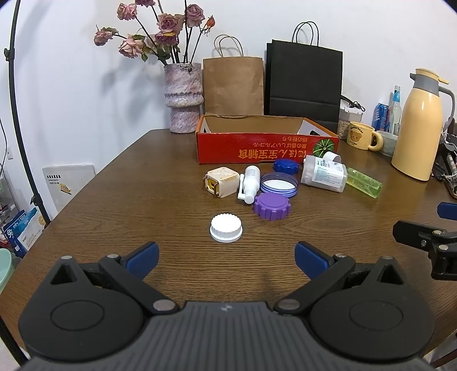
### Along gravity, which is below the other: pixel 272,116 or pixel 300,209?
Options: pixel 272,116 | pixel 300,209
pixel 300,209

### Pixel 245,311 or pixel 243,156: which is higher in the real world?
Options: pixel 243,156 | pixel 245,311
pixel 245,311

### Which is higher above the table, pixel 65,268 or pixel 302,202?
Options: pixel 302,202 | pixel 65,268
pixel 65,268

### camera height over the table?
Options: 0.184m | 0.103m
0.184m

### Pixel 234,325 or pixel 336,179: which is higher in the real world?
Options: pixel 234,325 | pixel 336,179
pixel 234,325

